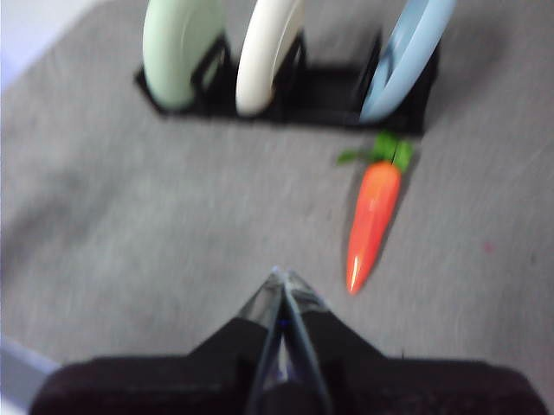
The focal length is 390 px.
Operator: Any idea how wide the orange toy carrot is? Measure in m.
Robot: 0.034 metres
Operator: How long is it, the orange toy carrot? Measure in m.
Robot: 0.170 metres
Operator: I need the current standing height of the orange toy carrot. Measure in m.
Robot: 0.036 metres
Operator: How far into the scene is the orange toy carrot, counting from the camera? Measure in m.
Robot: 0.393 metres
